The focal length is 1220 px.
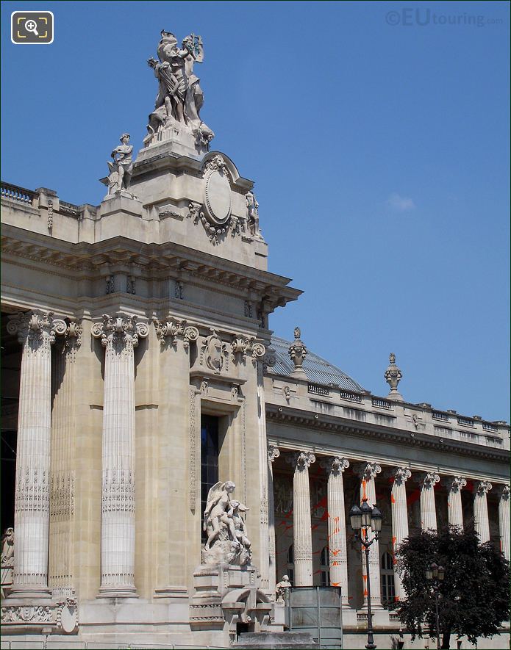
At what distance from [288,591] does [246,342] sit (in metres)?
9.18

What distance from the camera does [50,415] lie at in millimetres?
39719

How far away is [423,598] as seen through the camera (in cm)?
5688

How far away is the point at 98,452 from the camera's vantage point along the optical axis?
40.3 meters

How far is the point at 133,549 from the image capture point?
129 ft

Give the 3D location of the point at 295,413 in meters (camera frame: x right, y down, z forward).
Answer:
(1.97, 4.41, 60.38)

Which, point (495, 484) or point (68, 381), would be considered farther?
point (495, 484)

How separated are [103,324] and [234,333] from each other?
18.0 feet

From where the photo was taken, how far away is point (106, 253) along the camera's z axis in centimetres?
4059

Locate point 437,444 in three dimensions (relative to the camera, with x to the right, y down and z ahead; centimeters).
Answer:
(1062, 698, 7100)

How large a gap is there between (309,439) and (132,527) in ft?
77.6

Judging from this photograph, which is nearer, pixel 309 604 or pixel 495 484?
pixel 309 604

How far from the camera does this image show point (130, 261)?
135 ft

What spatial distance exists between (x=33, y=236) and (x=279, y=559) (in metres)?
30.2

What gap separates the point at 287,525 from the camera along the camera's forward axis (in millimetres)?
64625

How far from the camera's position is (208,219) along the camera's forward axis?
4366 centimetres

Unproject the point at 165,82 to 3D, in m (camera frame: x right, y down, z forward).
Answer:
(-3.31, -8.96, 45.00)

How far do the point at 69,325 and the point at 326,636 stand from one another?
1326cm

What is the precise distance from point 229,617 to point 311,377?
39939 mm

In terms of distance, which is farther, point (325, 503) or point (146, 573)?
point (325, 503)

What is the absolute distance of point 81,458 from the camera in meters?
40.1
